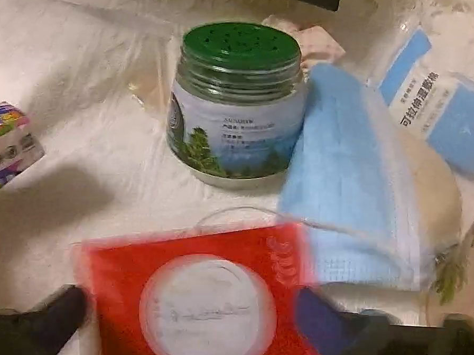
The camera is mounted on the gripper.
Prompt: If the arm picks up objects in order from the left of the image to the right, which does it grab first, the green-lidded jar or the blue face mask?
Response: the green-lidded jar

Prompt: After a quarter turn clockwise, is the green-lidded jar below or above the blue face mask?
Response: above

